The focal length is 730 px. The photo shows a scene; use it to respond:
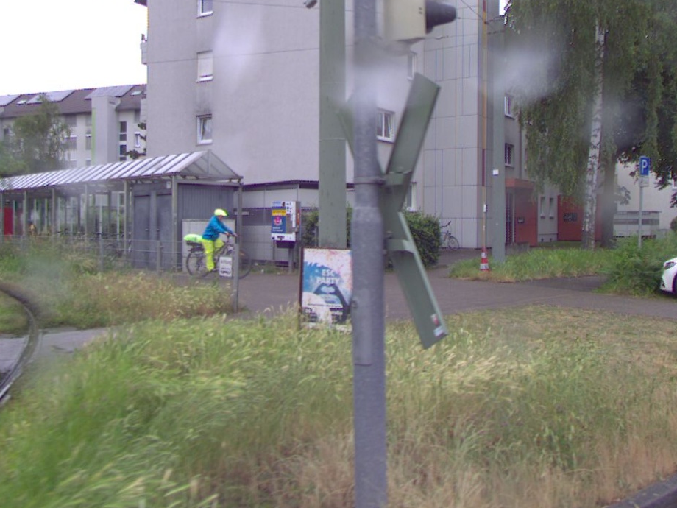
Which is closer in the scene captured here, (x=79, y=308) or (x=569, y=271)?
(x=79, y=308)

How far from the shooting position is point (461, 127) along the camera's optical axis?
3078 cm

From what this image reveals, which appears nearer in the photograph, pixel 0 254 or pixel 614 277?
pixel 614 277

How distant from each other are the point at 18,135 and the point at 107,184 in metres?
47.7

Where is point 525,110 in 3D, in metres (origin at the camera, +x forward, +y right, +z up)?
(21.75, 5.43, 4.07)

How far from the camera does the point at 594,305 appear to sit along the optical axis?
13.6m

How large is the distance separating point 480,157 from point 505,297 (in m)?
16.7

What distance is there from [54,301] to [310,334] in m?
6.55

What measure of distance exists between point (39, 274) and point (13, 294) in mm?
1740

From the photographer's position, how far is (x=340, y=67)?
8.08 m

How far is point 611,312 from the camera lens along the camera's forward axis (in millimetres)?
12799

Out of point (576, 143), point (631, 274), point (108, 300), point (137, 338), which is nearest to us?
point (137, 338)

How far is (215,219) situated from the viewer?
1745 cm

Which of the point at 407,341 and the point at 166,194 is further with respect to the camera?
the point at 166,194

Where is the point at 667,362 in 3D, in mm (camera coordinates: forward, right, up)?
(8098, 3479, -1098)

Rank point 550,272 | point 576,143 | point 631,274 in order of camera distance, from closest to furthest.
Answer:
point 631,274
point 550,272
point 576,143

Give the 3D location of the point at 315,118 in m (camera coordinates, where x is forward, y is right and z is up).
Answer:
(27.44, -0.91, 4.95)

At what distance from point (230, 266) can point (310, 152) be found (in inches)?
621

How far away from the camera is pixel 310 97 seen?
27526 mm

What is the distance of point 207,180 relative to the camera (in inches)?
779

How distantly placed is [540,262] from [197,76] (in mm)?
17752

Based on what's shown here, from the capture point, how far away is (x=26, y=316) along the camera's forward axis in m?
10.7

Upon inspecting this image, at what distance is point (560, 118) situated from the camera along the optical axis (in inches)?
814
